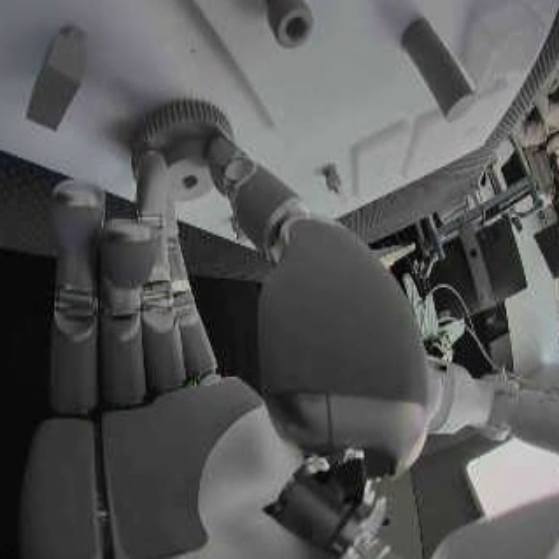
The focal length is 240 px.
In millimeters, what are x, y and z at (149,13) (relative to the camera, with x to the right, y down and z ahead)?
(-40, -74, 51)

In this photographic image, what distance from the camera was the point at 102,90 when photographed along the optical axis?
0.07m

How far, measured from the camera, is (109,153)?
0.322 ft

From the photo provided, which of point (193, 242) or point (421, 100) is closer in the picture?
point (421, 100)

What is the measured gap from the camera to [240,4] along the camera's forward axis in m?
0.05

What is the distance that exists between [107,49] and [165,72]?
0.03 metres

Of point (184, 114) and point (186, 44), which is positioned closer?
point (186, 44)

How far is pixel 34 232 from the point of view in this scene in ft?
0.40

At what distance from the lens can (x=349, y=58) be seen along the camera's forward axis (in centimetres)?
8.9

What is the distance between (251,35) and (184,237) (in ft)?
0.68

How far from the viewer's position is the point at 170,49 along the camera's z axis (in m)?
0.07

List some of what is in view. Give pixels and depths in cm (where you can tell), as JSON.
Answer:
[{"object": "dark cylinder", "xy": [433, 67]}, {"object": "slanted block", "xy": [58, 76], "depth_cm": 3.6}, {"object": "short peg", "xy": [288, 16], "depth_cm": 5.1}, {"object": "toothed grey gear", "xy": [177, 135], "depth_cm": 9.9}]

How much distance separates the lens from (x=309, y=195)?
0.25 metres

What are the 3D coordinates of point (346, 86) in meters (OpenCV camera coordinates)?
(0.039, -0.079, 0.108)

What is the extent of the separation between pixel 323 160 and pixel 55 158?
19.5cm

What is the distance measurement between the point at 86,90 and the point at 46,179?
72 millimetres

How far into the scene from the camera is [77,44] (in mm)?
41
